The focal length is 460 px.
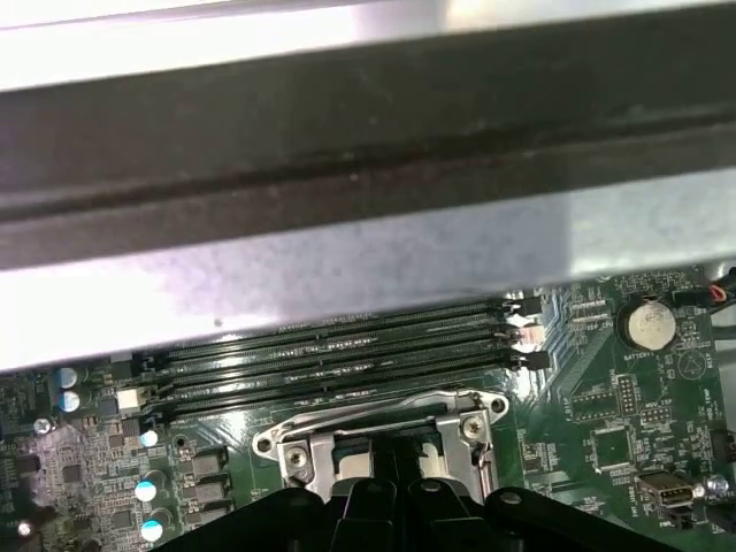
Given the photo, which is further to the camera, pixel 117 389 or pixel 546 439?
pixel 546 439

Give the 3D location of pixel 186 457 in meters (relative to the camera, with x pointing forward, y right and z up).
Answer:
(0.177, -0.070, -0.069)

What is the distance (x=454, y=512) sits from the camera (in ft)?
0.33

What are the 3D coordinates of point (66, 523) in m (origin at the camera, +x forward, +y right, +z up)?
(0.174, -0.115, -0.094)

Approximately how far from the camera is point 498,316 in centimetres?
17.9

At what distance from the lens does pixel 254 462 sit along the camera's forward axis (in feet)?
0.58

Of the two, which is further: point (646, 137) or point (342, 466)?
point (342, 466)

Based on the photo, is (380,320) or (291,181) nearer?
(291,181)

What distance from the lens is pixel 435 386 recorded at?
0.18m

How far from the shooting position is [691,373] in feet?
0.62

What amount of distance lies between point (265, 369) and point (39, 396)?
0.09 metres

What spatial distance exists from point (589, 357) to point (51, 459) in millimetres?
217

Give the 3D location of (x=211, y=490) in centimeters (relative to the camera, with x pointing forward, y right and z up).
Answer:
(17.1, -5.8, -7.9)

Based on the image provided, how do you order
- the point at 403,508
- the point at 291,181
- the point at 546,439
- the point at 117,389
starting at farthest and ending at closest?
the point at 546,439, the point at 117,389, the point at 403,508, the point at 291,181

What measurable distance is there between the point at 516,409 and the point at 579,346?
36 millimetres

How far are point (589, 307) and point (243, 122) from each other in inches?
7.32

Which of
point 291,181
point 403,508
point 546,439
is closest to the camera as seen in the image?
point 291,181

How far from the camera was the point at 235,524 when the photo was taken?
0.09 m

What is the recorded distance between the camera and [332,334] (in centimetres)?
17.8

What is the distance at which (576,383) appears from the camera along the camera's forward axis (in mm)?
185

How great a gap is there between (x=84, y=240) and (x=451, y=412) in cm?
16.5

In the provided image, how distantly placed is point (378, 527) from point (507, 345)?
0.11 meters

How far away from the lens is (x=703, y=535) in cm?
18.8
